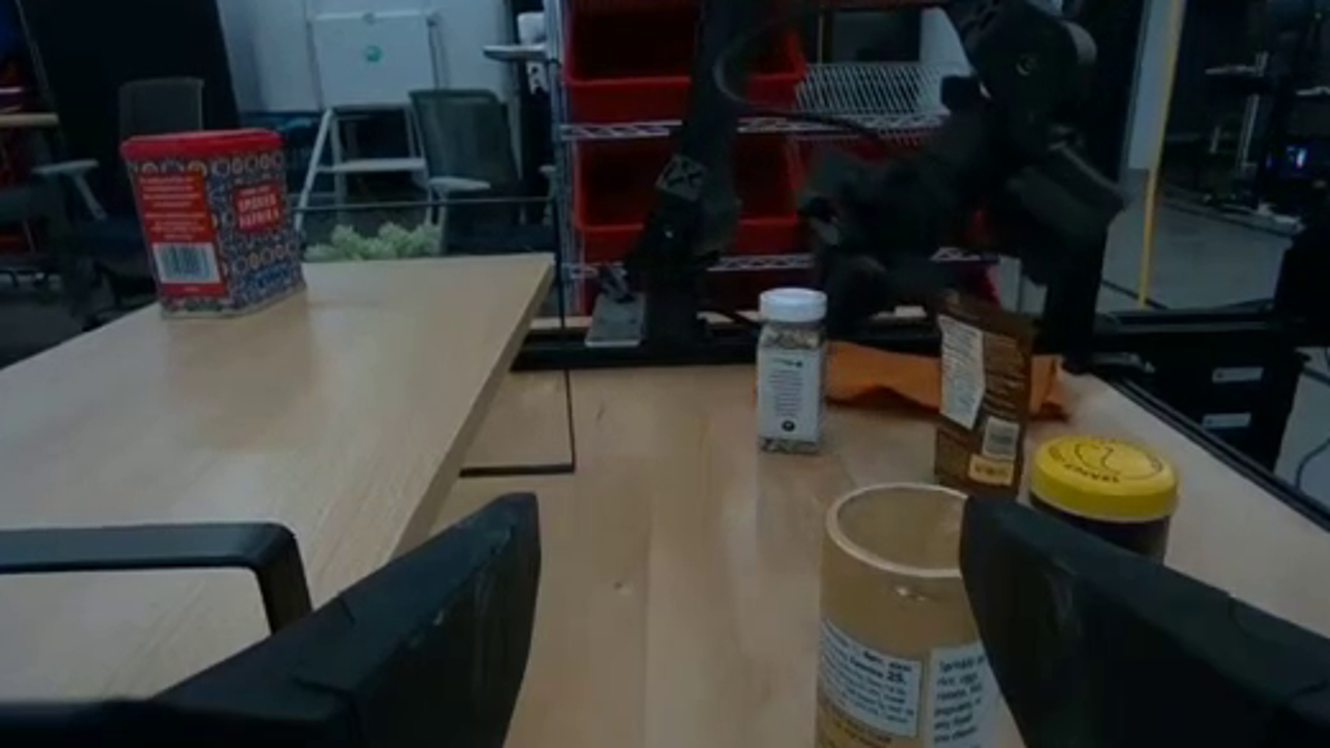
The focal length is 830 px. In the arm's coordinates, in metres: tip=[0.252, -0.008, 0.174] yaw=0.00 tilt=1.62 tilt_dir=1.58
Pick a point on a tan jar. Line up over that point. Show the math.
Tan jar: pixel (902, 665)
Going straight down, the gripper lands: below the picture
Error right in the picture ≈ 0.052 m
Error up in the picture ≈ 0.110 m
Picture right, in the arm's axes = (cos(yaw), sin(yaw)) = (cos(0.00), sin(0.00)) = (1.000, 0.000)
Picture up, in the arm's axes = (-sin(yaw), cos(yaw)) = (0.000, 1.000)
Move = error right × picture right + error up × picture up = 0.052 × (1.000, 0.000) + 0.110 × (0.000, 1.000) = (0.052, 0.110) m
Goal = tip + move = (0.252, -0.008) + (0.052, 0.110) = (0.304, 0.102) m
Distance to move = √(0.052² + 0.110²) = 0.122 m
Lined up before moving (within 0.02 m)? 0.122 ≥ 0.02, so no
